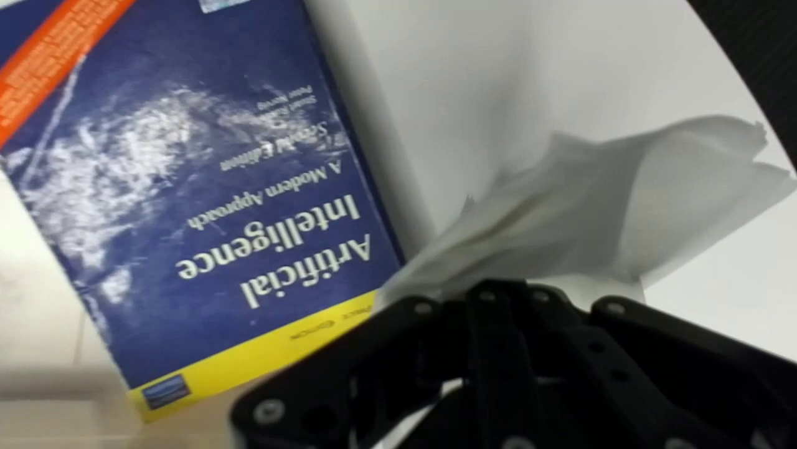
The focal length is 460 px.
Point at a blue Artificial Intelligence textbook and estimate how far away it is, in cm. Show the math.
Location: (183, 164)
Edges: (40, 229), (343, 110)
Size in pixels = √((343 − 40)² + (229 − 110)²) = 326 px
Real size ≈ 18.1 cm
Distance = focal length × real size ÷ size in pixels = 460 × 18.1 ÷ 326 = 25.5 cm
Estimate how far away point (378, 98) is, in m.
0.304
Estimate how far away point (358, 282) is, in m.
0.280
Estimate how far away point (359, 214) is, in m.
0.272
